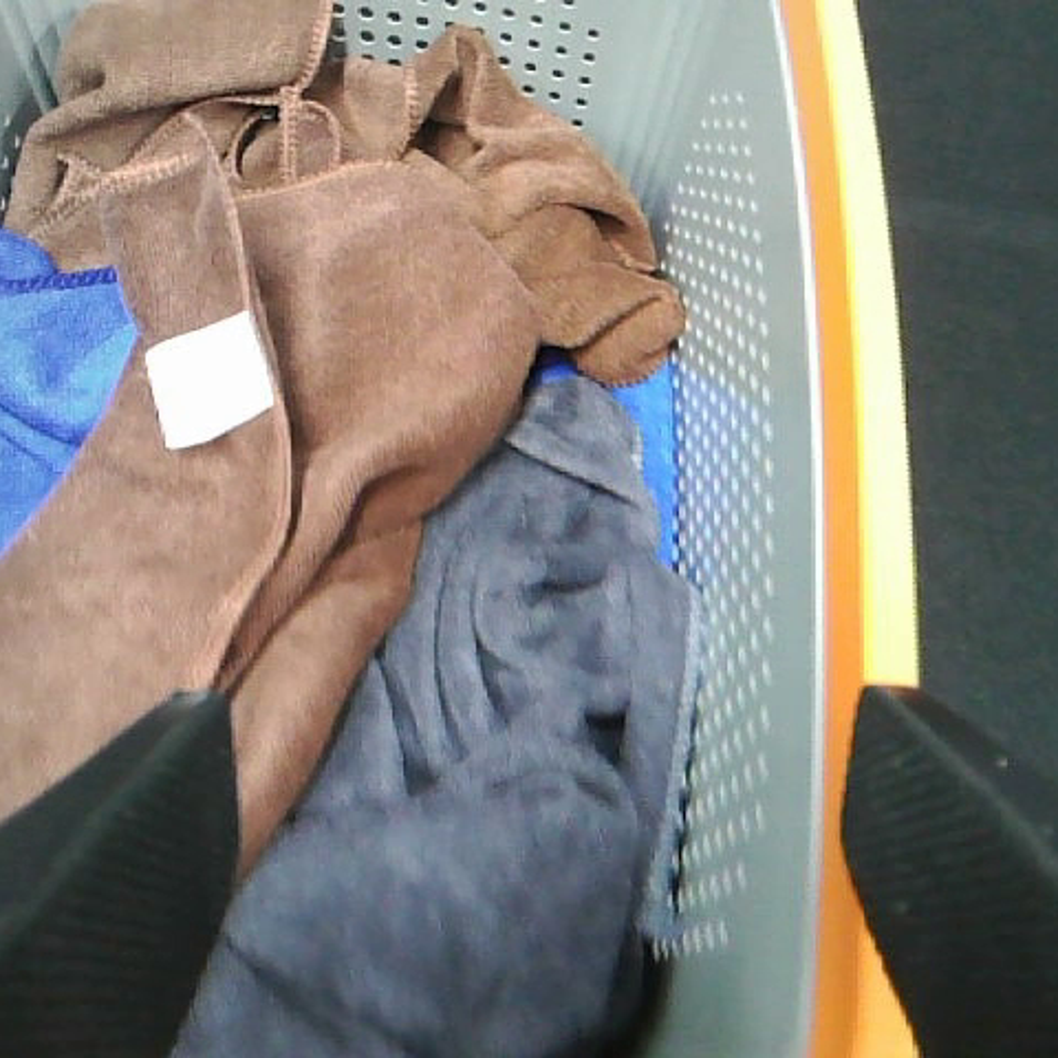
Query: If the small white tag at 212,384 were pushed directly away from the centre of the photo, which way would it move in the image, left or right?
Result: left
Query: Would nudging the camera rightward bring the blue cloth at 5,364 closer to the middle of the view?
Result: no
